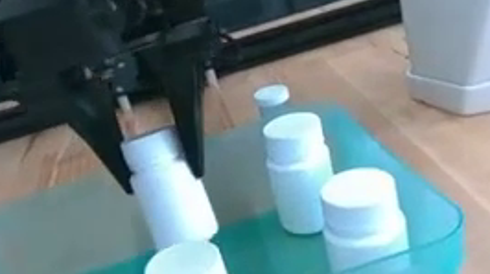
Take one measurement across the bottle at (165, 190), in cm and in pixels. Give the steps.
Physical span ≈ 3.7 cm
Edge pixels: (139, 202), (195, 178)
Apparent span = √((195 − 139)² + (202 − 178)²) = 61 px
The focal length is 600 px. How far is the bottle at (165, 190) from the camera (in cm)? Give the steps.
Depth = focal length × physical span ÷ apparent span = 600 × 3.7 ÷ 61 = 36.4 cm
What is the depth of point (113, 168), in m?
0.356
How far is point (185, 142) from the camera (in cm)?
34.6
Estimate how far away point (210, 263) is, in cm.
27.3
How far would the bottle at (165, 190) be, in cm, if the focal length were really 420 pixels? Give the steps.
Depth = focal length × physical span ÷ apparent span = 420 × 3.7 ÷ 61 = 25.5 cm
